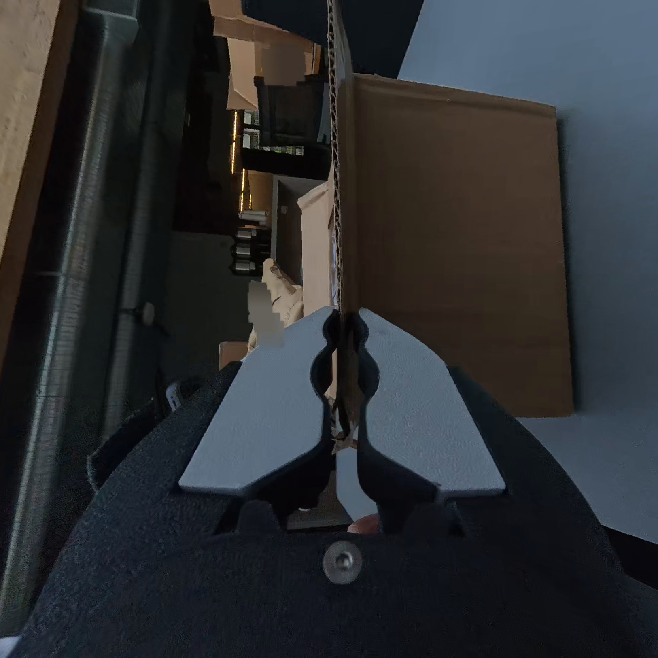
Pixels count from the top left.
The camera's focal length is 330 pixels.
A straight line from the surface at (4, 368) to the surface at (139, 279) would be 162 centimeters long.
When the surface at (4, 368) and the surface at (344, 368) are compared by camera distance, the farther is the surface at (4, 368).
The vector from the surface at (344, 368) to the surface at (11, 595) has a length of 358 centimeters.
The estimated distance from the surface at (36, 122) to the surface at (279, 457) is 397 centimeters.
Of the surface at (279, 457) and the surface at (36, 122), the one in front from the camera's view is the surface at (279, 457).
